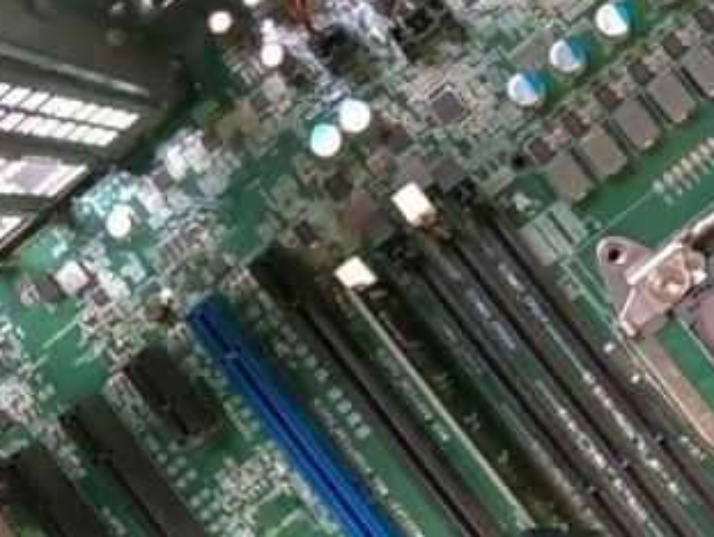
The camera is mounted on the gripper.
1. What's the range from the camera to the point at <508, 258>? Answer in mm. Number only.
214
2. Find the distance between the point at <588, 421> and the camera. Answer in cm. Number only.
21.4
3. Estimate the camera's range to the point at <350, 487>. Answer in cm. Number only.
22.0
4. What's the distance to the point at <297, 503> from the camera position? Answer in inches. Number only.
9.3
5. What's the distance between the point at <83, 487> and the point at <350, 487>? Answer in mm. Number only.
73
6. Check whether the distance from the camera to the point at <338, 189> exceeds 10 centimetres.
yep
